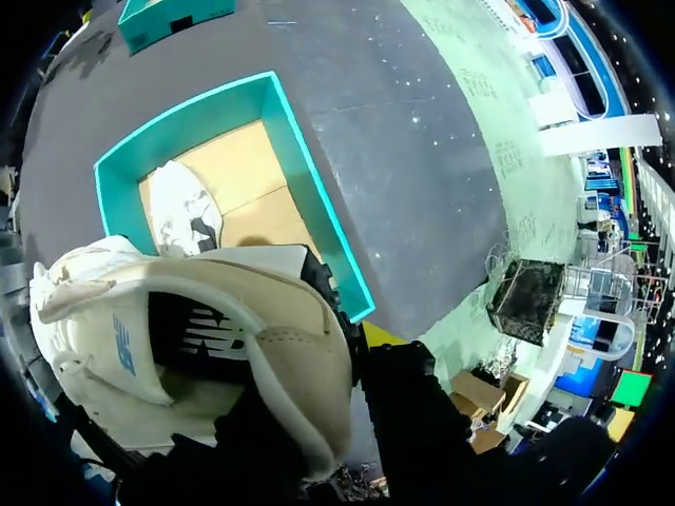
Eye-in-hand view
If you measured straight from the spot at pixel (x=440, y=176) to the spot at pixel (x=324, y=227) with a ruler, what would you get?
1.47 m
I want to know how far the spot at pixel (x=440, y=176) is from the camera.
1.48 m
Work out how far the spot at pixel (x=389, y=276) is from the camera's viewpoint.
1.35 m
Is the spot at pixel (x=519, y=231) farther from the camera than the spot at pixel (x=324, y=227)? Answer yes or no.
Yes
I want to know how far the spot at pixel (x=242, y=111) is from the camera.
0.29 m
In this image, is the spot at pixel (x=291, y=203) over 0.16 m away from the camera? Answer yes or no.
Yes
